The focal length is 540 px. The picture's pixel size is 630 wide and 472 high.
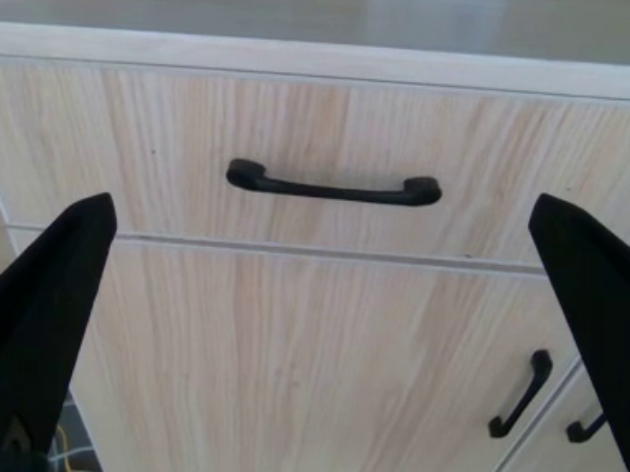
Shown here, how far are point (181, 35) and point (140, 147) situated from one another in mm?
72

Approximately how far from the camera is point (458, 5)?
31.9cm

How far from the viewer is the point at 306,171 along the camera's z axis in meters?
0.31

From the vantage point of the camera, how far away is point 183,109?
11.33 inches

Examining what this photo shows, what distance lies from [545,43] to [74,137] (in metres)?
0.26

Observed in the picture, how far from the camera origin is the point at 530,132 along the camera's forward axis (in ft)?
0.96

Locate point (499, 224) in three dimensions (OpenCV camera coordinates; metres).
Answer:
(0.113, -0.007, 0.337)

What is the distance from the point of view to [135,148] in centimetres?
30.6

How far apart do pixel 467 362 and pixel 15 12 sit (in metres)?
0.39

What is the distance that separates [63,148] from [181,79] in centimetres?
9.0

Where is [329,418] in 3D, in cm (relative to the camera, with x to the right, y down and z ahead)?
(1.4, 17.0, 50.7)

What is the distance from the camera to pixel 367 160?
30.7 centimetres

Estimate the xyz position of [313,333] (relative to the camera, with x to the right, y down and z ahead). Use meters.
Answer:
(-0.001, 0.075, 0.418)

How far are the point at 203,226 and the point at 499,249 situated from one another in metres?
0.19

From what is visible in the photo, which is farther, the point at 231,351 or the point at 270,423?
the point at 270,423

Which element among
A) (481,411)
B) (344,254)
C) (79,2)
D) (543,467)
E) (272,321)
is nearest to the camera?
(79,2)

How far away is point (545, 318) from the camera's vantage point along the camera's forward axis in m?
0.40

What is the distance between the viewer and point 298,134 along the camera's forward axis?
29.7 cm

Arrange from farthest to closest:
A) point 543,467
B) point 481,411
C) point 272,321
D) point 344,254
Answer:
1. point 543,467
2. point 481,411
3. point 272,321
4. point 344,254

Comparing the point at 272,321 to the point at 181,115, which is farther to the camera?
the point at 272,321

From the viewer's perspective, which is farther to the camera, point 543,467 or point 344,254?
point 543,467

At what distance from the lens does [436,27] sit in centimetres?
29.2

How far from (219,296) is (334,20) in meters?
0.21
